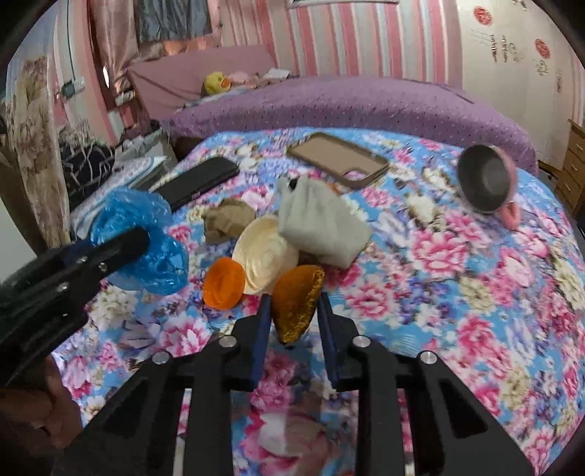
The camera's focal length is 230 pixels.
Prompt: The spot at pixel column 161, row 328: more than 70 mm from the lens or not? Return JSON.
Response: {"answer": true}

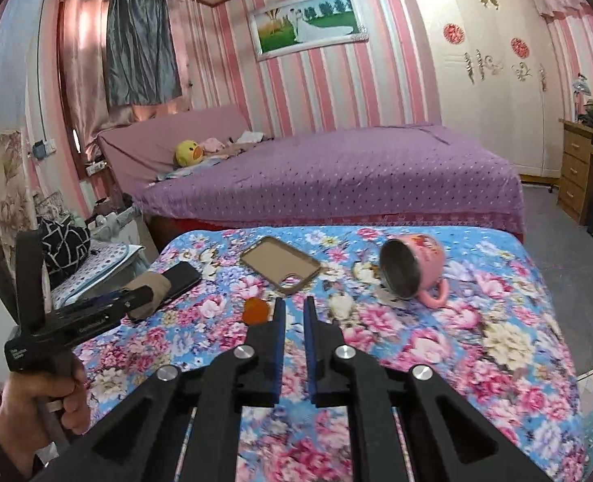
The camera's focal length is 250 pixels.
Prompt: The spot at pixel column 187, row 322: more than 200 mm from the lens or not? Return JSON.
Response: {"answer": true}

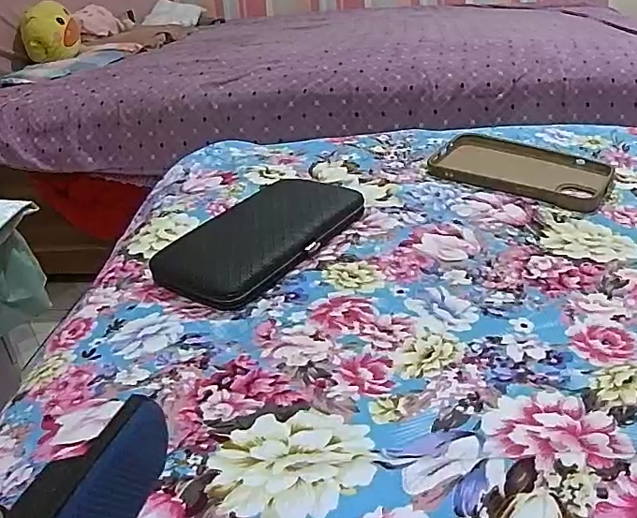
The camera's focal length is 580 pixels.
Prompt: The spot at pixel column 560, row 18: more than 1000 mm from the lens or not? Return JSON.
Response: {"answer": true}

